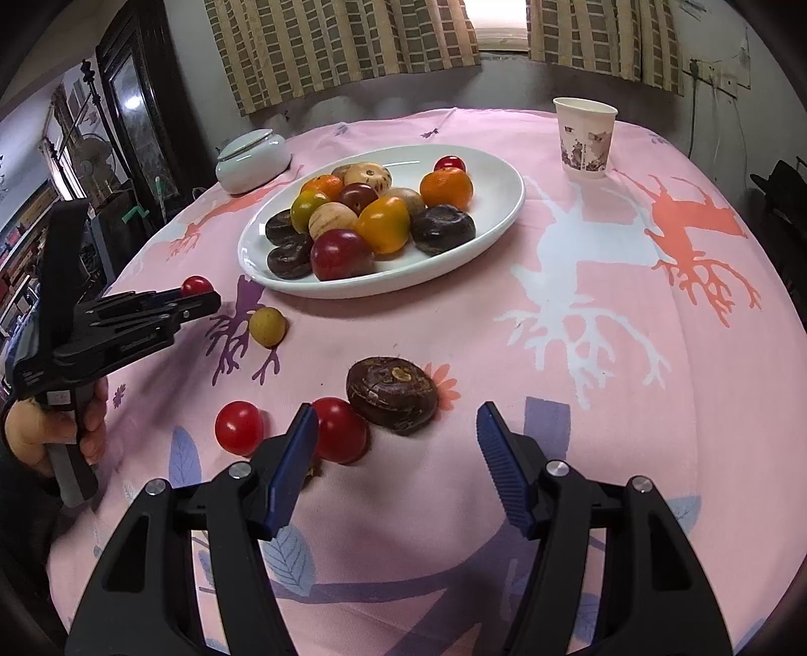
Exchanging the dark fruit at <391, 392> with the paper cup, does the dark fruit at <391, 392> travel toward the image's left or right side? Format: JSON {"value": "right"}
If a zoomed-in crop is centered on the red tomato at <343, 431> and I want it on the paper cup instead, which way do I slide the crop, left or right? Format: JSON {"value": "right"}
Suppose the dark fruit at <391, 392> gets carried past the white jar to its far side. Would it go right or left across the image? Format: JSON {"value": "left"}
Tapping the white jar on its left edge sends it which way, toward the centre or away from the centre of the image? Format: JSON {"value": "toward the centre"}
